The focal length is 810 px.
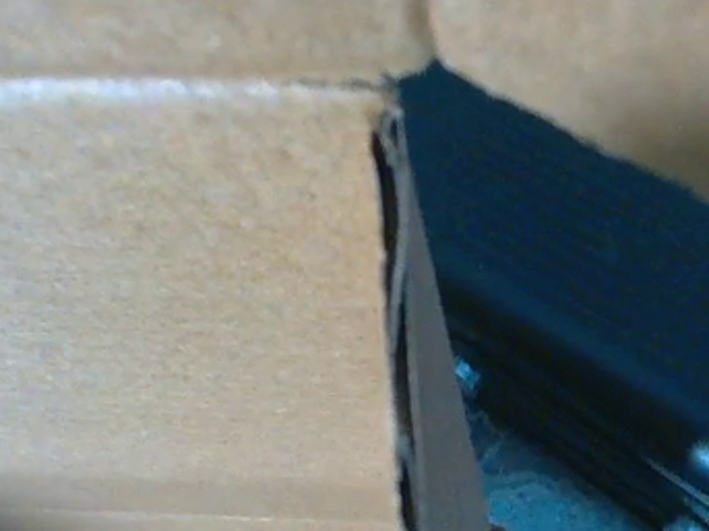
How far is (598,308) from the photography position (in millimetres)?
181

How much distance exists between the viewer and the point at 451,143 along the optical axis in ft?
0.731

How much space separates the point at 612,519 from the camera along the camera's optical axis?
210 millimetres

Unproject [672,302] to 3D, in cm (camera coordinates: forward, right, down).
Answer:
(17.8, 7.3, 0.8)

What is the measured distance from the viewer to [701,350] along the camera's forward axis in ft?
0.556

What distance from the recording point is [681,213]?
0.635 feet

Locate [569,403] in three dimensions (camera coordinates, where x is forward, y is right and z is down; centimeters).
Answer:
(18.2, 5.0, 3.2)

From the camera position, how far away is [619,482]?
0.187 metres

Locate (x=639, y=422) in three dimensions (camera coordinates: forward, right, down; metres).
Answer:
(0.168, 0.062, 0.034)

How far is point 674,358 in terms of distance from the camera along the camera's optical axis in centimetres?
16.9

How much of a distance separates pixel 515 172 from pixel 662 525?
0.097 meters

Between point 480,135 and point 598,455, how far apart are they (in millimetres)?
92

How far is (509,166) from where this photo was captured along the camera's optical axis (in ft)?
0.700

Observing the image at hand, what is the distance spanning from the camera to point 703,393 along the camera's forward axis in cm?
16.3
